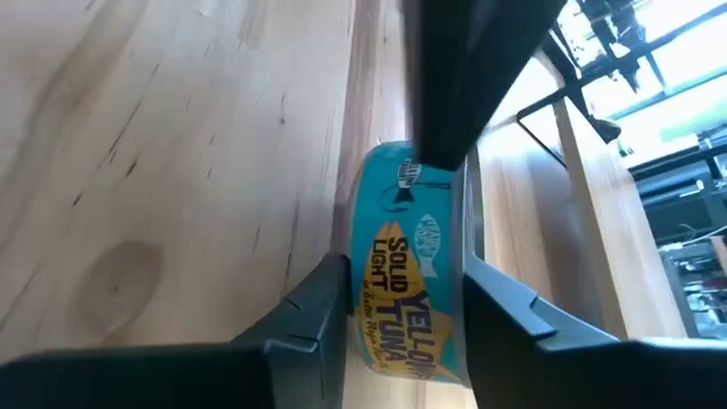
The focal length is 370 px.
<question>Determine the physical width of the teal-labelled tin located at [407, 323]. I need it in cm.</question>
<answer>2.5 centimetres</answer>
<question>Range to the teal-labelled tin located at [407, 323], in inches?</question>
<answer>3.7 inches</answer>
